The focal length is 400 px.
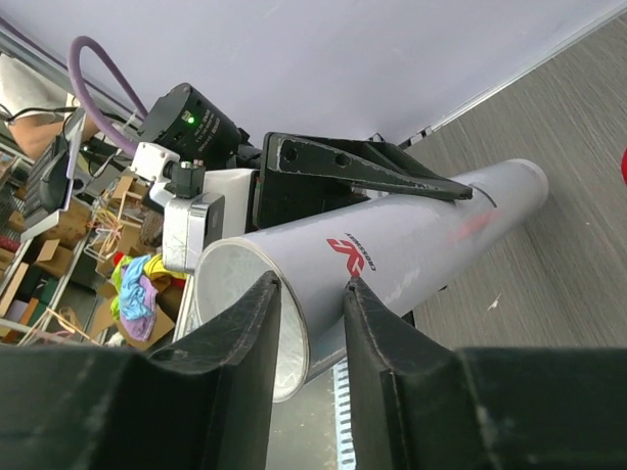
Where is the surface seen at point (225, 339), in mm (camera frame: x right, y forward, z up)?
(-18, 83, -22)

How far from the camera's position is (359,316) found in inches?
3.90

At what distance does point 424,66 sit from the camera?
25.32 inches

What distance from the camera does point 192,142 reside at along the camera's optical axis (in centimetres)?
29.0

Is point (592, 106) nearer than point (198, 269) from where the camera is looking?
No

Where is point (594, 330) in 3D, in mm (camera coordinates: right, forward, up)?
(258, 360, -88)

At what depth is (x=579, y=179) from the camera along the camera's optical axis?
1.432 ft

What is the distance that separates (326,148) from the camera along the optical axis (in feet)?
0.782

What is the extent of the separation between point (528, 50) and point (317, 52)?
0.332 meters

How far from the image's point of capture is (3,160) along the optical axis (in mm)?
3042

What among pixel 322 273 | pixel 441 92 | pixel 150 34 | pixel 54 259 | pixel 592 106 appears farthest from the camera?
pixel 54 259

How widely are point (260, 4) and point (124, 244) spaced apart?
263.8 cm

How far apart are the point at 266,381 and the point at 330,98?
65.4 cm

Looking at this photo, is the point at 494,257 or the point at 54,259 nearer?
the point at 494,257

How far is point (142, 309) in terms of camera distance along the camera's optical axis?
7.480ft

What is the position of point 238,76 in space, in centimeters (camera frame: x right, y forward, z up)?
(-12.4, 66.4, 26.5)

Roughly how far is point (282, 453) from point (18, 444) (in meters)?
0.582

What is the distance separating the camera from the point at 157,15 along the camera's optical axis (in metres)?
0.588

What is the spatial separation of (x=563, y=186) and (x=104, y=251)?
10.425 ft

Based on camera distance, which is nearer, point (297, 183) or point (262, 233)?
point (262, 233)

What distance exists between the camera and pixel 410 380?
0.046 m

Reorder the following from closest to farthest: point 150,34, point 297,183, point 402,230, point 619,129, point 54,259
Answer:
point 402,230
point 297,183
point 619,129
point 150,34
point 54,259

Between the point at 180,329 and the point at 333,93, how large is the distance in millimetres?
602
